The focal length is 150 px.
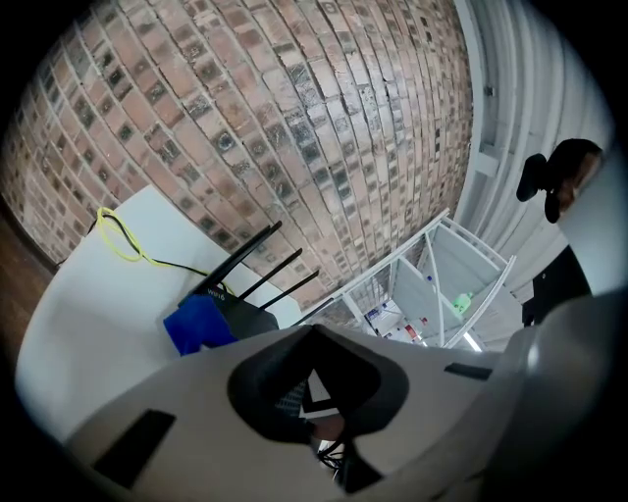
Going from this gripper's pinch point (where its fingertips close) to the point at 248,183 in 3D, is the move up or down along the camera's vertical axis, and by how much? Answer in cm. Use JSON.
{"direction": "up", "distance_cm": 23.8}

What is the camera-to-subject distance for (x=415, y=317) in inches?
45.76

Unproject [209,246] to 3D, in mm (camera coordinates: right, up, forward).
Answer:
(-316, 7, 397)

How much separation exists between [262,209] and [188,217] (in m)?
0.224

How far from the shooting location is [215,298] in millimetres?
250

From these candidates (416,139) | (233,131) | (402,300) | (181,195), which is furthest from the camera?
(402,300)

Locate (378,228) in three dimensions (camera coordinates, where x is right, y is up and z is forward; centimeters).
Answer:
(34.7, 10.8, 75.0)

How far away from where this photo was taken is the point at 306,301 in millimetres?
909

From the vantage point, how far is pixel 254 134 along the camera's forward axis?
12.10 inches

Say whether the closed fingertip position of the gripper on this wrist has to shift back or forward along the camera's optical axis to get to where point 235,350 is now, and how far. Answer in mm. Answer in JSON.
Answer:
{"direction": "back", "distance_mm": 50}

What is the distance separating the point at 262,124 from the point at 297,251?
1.109 ft

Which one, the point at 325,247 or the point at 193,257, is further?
the point at 325,247

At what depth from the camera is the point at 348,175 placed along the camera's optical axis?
0.491m

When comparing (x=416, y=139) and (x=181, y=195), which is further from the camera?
(x=416, y=139)

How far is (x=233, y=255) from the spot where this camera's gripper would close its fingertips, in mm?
152

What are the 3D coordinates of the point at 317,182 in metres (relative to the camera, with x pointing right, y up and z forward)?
(0.014, 0.219, 0.463)

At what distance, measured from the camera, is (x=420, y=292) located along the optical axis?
877 mm

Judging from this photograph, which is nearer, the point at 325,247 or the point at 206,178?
the point at 206,178

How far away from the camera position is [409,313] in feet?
4.151

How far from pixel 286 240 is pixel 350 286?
54.6 centimetres

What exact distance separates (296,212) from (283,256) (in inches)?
7.71

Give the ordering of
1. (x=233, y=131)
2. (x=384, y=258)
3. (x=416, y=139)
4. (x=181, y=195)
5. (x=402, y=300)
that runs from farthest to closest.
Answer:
1. (x=402, y=300)
2. (x=384, y=258)
3. (x=416, y=139)
4. (x=181, y=195)
5. (x=233, y=131)

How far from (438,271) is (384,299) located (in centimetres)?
72.8

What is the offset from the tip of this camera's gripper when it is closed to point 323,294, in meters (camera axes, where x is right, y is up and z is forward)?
(0.057, -0.245, 0.827)

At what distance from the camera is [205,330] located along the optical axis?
5.60 inches

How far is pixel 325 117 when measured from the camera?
1.113 feet

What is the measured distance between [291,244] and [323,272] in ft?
0.932
